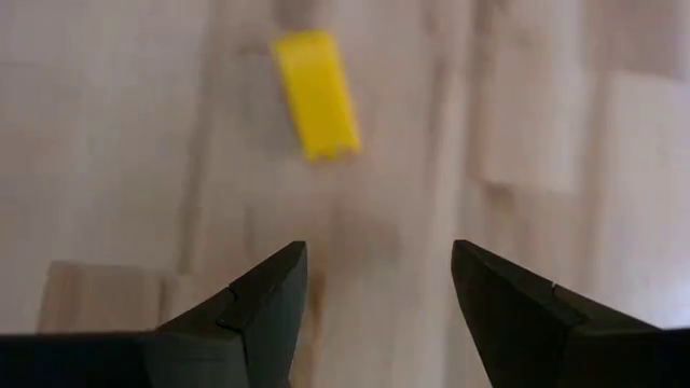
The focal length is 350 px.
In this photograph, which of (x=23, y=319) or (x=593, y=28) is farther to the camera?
(x=593, y=28)

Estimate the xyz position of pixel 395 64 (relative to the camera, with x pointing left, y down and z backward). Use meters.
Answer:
(-0.016, -0.048, -0.130)

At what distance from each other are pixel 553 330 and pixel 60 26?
0.171 meters

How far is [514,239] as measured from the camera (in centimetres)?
12.7

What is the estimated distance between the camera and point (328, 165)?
123 millimetres

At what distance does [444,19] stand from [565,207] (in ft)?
0.278

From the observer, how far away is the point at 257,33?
12.6cm

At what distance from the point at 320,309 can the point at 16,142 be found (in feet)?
0.381

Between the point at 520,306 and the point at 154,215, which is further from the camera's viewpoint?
the point at 154,215

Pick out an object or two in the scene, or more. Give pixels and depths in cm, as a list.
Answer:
- yellow stapler [314,96]: 10.6 cm

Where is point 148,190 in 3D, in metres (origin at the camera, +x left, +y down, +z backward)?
(0.069, -0.001, -0.117)

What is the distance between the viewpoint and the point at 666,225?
13.2 centimetres

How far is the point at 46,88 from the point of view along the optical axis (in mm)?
118

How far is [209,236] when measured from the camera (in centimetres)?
11.7

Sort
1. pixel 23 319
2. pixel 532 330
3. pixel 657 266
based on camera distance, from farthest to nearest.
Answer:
1. pixel 657 266
2. pixel 23 319
3. pixel 532 330

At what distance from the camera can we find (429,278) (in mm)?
122

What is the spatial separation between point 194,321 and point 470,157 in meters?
0.105

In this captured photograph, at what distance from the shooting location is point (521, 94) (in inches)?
5.24
